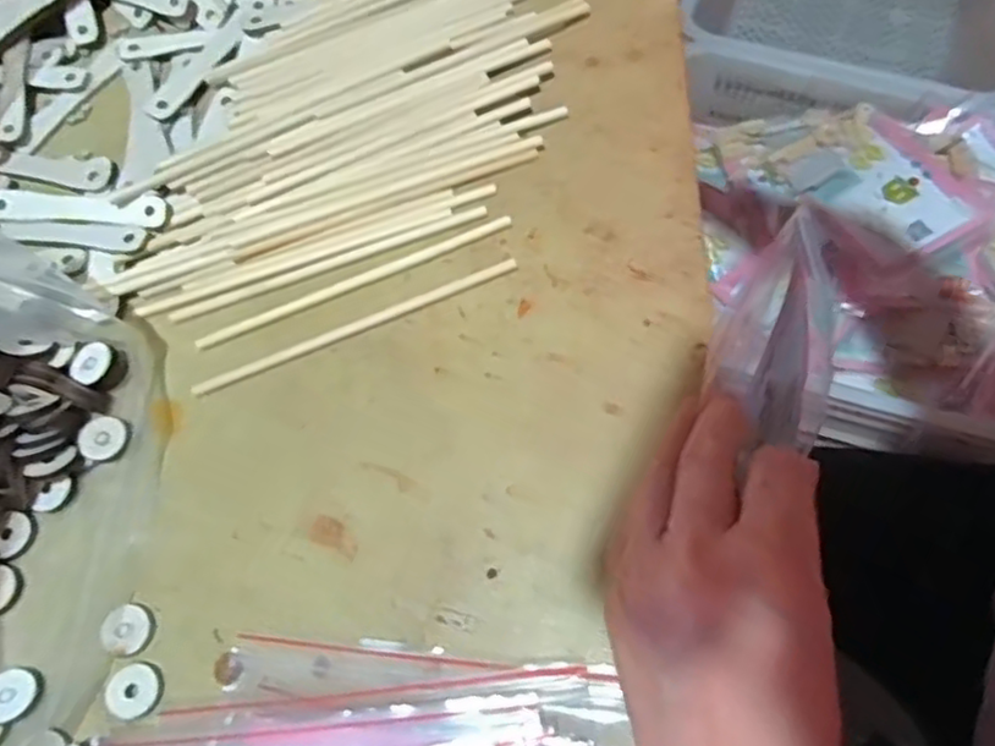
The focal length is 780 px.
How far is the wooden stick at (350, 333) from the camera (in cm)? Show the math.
Edges: (192, 395), (517, 263)
Real size ~ 15.4 cm
Apparent size = sqrt((517 - 192)**2 + (395 - 263)**2) = 351 px
Depth = focal length * real size / apparent size = 780 * 15.4 / 351 = 34.2 cm
